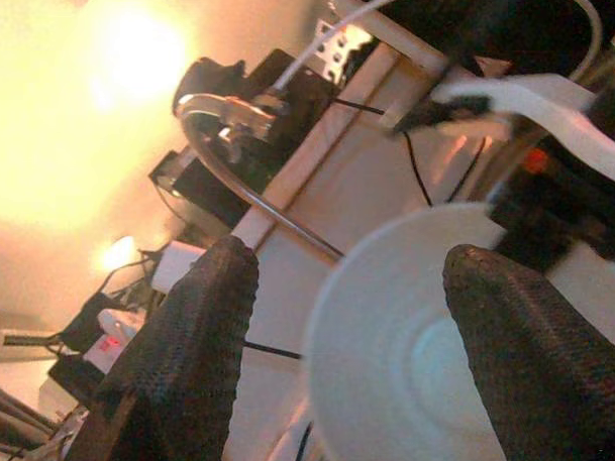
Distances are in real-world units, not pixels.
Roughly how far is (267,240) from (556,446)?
0.512m

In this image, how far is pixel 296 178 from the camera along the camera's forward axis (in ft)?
1.912

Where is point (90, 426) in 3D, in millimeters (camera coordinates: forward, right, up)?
(57, -30, -27)

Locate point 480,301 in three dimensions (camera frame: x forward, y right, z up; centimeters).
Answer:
(8.3, 3.6, -1.5)

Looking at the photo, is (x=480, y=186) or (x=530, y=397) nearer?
(x=530, y=397)

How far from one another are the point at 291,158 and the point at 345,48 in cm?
22.6

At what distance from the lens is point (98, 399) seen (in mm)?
60

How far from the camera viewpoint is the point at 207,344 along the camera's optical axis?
68mm

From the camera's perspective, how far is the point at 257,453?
0.500m

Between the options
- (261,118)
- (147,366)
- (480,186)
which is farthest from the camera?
(480,186)

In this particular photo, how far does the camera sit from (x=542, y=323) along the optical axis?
65mm

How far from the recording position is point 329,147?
62.3 cm

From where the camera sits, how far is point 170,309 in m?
0.072

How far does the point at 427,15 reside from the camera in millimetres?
510

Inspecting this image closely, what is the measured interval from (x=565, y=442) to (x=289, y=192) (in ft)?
1.733

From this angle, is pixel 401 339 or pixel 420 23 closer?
pixel 401 339

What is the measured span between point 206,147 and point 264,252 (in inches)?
6.44
